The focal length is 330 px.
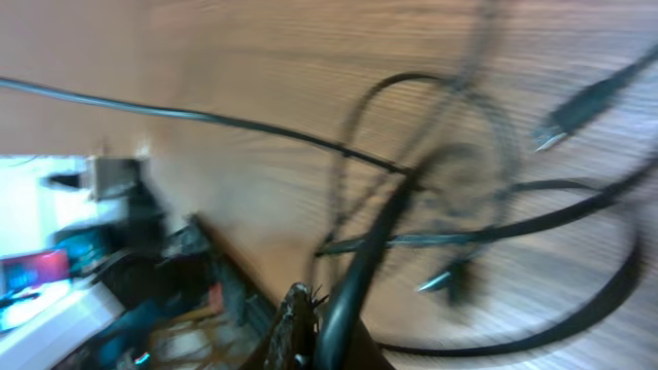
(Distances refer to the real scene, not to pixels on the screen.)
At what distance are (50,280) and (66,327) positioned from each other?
2853 millimetres

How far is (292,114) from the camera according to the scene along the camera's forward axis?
14.39 inches

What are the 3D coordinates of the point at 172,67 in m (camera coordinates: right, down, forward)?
(-0.325, -0.244, 0.699)

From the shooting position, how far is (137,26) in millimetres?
816

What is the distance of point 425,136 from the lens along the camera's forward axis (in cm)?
23.9

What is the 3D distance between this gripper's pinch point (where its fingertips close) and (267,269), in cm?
35.3

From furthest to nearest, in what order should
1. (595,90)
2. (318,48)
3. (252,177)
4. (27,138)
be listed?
1. (27,138)
2. (252,177)
3. (318,48)
4. (595,90)

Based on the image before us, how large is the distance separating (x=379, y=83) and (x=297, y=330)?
233mm

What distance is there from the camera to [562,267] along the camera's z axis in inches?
7.01

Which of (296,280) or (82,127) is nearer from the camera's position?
(296,280)

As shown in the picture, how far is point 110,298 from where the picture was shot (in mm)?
398

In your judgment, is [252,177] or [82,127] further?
[82,127]

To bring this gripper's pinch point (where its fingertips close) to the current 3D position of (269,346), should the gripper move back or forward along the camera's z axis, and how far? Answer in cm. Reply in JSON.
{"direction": "back", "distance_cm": 3.2}

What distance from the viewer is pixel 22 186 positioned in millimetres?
3193

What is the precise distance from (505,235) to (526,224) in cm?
1.5

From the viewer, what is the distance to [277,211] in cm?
40.4

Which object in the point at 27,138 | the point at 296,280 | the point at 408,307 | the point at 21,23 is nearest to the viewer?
the point at 408,307

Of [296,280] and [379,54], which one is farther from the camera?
[296,280]

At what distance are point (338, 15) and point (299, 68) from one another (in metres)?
0.071

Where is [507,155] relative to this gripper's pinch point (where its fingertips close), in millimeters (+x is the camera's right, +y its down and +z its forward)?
(107, -51, 102)

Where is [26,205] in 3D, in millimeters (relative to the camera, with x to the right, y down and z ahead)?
(-2949, 216, 3248)

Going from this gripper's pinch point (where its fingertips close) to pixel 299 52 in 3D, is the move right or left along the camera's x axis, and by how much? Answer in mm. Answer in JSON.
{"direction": "left", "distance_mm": 28}

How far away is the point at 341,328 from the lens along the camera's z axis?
67 mm

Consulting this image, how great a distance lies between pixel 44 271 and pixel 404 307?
3.182 meters

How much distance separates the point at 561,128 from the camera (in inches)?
6.88

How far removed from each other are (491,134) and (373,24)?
0.442 feet

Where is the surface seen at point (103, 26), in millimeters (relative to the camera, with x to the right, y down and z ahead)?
(-524, -369, 776)
